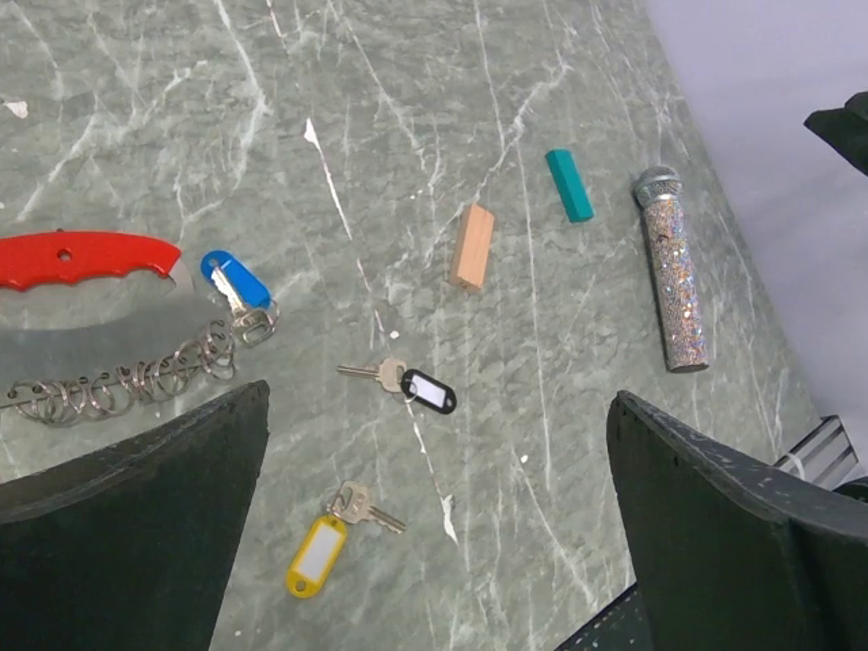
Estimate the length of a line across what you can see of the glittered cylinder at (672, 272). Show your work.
Physical size: about 19.6 cm
Edge pixels: (660, 193), (689, 370)
Size in the image = sqrt((689 - 660)^2 + (370 - 193)^2) = 179 px
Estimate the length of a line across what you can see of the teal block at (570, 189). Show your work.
Physical size: about 7.6 cm
Edge pixels: (556, 150), (582, 220)
Size in the image = sqrt((582 - 556)^2 + (220 - 150)^2) = 75 px
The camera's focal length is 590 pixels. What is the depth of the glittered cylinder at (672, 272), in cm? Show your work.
Distance = focal length * physical size / size in the image = 590 * 19.6 / 179 = 64.6 cm
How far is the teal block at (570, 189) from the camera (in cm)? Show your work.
Distance = focal length * physical size / size in the image = 590 * 7.6 / 75 = 59.8 cm
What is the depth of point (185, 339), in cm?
34.0
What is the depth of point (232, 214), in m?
0.383
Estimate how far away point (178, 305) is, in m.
0.344
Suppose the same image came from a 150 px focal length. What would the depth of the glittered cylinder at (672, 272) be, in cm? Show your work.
Distance = focal length * physical size / size in the image = 150 * 19.6 / 179 = 16.4 cm
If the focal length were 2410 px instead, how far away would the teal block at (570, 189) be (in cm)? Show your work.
Distance = focal length * physical size / size in the image = 2410 * 7.6 / 75 = 244.2 cm
